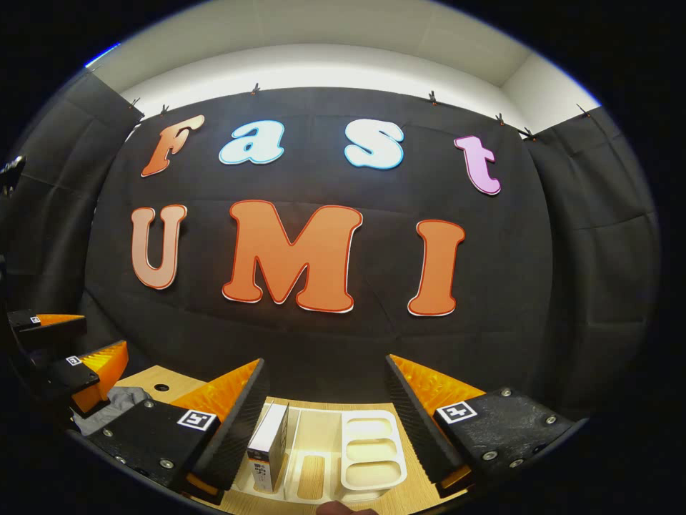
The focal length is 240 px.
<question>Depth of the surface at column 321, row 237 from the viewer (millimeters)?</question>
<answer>577 millimetres</answer>
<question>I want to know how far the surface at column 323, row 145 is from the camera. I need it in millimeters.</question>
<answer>595 millimetres</answer>
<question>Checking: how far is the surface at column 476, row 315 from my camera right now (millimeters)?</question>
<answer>598 millimetres</answer>
